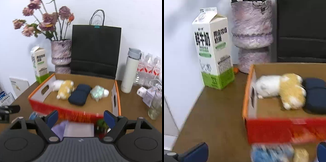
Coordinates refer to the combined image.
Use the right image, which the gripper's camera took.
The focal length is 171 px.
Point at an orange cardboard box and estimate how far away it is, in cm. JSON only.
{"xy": [310, 129], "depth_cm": 29.3}
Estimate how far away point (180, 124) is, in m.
0.92
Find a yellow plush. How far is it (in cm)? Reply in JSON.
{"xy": [291, 90], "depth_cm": 39.8}
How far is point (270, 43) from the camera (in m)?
0.51
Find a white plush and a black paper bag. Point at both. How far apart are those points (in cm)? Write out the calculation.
White plush: at (267, 85), depth ≈ 43.0 cm
Black paper bag: at (317, 21), depth ≈ 45.3 cm
Gap in the image plane ≈ 25.0 cm
Depth gap = 45.3 - 43.0 = 2.3 cm
Distance = √(gap in the image plane² + depth gap²) = √(25.0² + 2.3²) = 25.1 cm
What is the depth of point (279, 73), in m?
0.48
